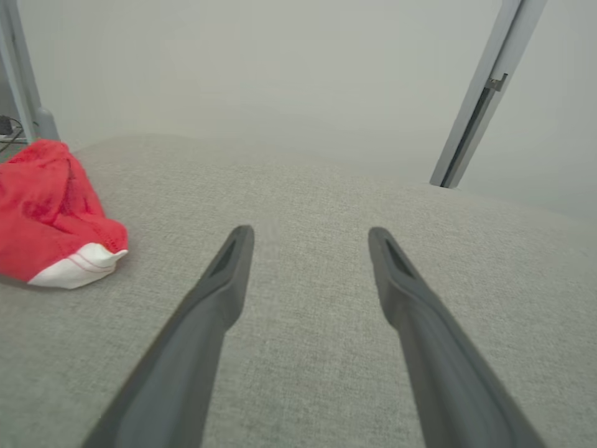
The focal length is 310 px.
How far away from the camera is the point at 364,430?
0.502ft

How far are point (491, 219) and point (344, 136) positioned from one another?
41.2 cm

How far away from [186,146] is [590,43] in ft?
2.46

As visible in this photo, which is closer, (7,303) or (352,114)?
(7,303)

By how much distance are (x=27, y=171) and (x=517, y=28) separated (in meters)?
0.76

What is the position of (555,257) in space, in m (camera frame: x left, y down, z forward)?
(-0.264, 0.035, 0.288)

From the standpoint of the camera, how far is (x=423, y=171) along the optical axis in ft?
2.28

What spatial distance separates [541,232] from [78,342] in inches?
17.38

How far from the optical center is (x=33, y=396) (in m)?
0.15

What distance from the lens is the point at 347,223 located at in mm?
292

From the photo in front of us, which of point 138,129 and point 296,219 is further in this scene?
point 138,129

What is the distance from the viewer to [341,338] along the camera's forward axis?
0.631 feet

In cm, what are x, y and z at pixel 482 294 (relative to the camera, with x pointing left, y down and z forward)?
(-14.7, 5.7, 23.2)

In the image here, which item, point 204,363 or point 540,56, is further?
point 540,56

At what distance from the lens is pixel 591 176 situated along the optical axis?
0.63 metres

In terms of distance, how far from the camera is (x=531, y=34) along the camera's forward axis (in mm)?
514

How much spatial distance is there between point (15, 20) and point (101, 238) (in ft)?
2.68

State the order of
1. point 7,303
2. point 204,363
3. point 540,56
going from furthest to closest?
point 540,56, point 7,303, point 204,363

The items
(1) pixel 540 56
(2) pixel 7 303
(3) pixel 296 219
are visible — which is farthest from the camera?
(1) pixel 540 56

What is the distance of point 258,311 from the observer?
20.3cm

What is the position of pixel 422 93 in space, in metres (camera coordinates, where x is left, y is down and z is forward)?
(-0.260, -0.273, 0.604)

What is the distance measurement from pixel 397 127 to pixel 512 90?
240mm

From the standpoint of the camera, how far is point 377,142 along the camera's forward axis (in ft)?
2.22
